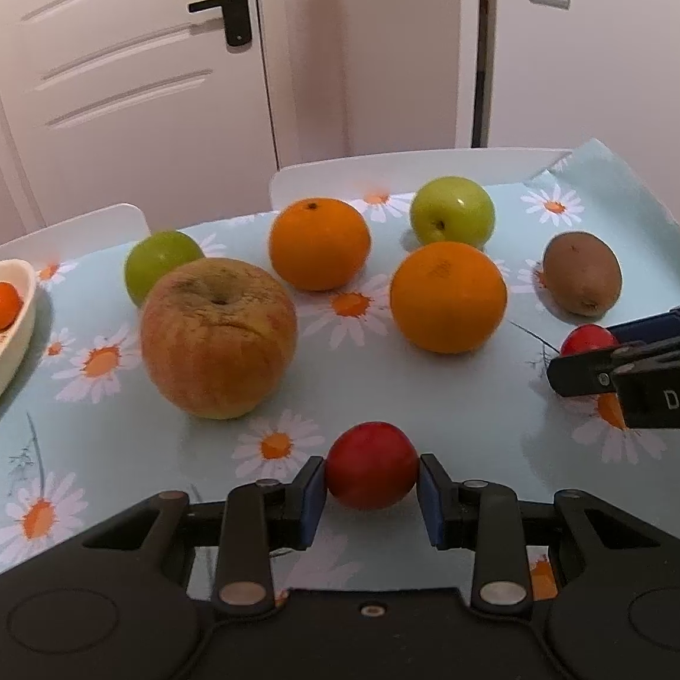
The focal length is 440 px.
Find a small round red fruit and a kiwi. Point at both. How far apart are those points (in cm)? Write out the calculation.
Small round red fruit: pixel (372, 473), depth ≈ 13.9 cm
Kiwi: pixel (582, 281), depth ≈ 22.0 cm
Gap across the image ≈ 14.1 cm
Depth gap = 22.0 − 13.9 = 8.1 cm
Straight-line distance = √(gap across the image² + depth gap²) = √(14.1² + 8.1²) = 16.3 cm
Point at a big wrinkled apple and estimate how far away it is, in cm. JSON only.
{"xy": [219, 336], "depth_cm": 15.7}
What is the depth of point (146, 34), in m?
0.74
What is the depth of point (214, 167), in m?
1.07
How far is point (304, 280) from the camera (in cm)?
24.3
